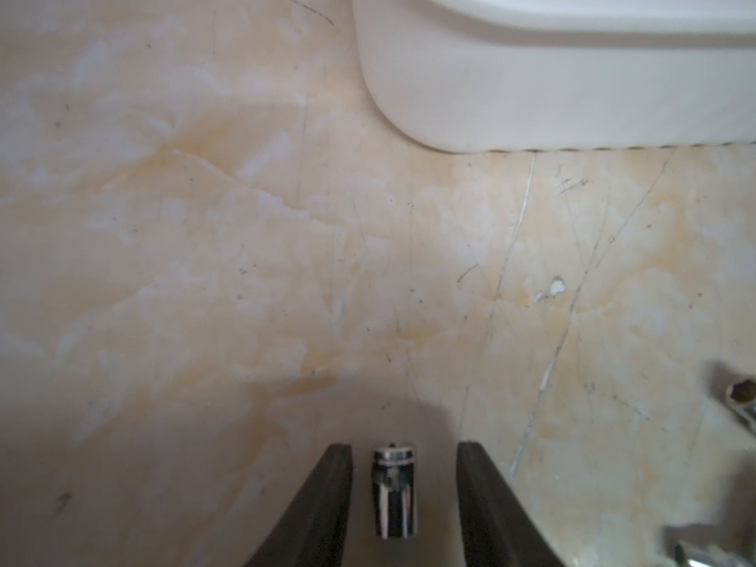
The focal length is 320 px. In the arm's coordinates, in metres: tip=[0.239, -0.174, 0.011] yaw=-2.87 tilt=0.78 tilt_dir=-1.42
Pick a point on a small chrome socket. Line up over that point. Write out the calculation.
Small chrome socket: pixel (395, 490)
Where the gripper would land: (403, 460)
Offset right in the picture: about -0.003 m
Offset up in the picture: about -0.007 m
Picture right, in the arm's axes = (cos(yaw), sin(yaw)) = (cos(-2.87), sin(-2.87)) = (-0.963, -0.268)
Picture up, in the arm's axes = (-sin(yaw), cos(yaw)) = (0.268, -0.963)
Move = offset right * picture right + offset up * picture up = -0.003 * (-0.963, -0.268) + (-0.007) * (0.268, -0.963) = (0.001, 0.008) m
New position = tip + move = (0.239, -0.174) + (0.001, 0.008) = (0.240, -0.166) m
Length of the move = sqrt(0.001^2 + 0.008^2) = 0.008 m
Lined up already (within 0.02 m)? 0.008 < 0.02, so yes
